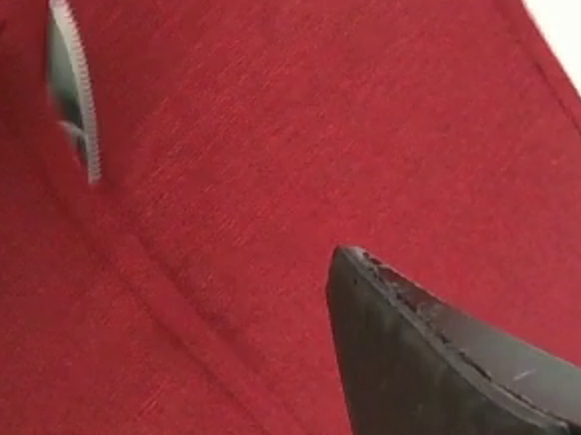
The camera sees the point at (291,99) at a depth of 0.222 m.
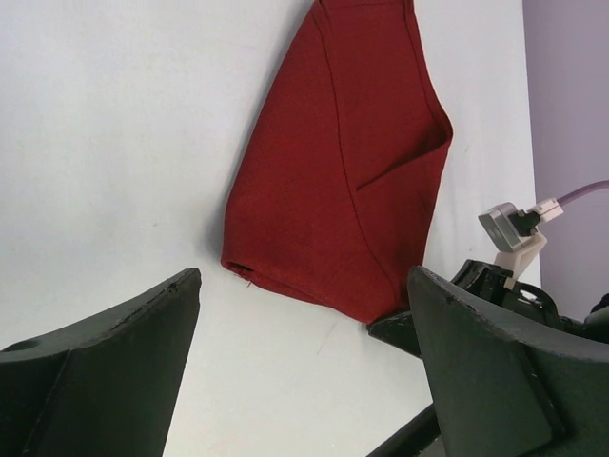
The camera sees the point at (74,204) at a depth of 0.203 m.
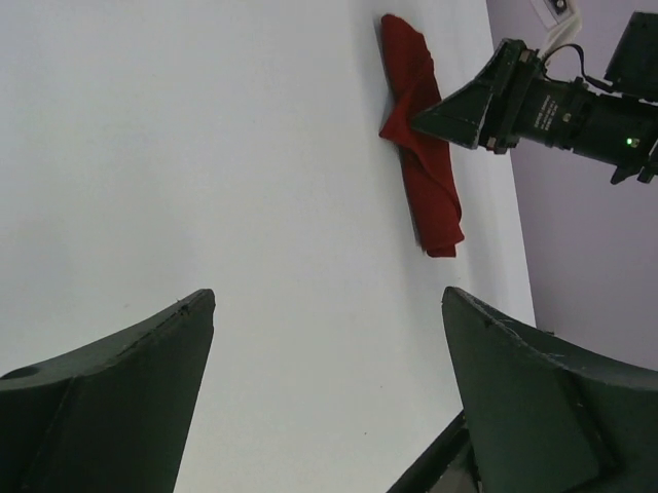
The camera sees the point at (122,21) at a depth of 0.239 m.
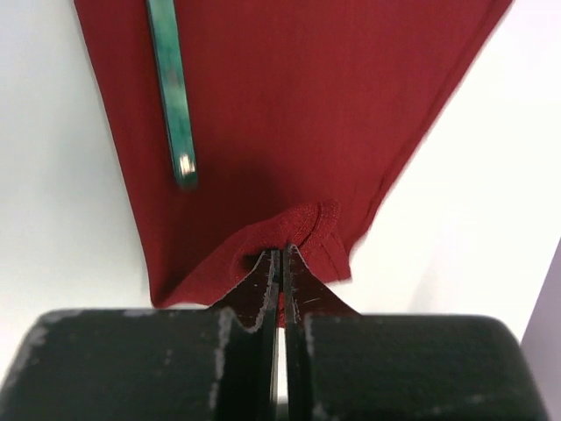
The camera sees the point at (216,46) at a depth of 0.189 m.
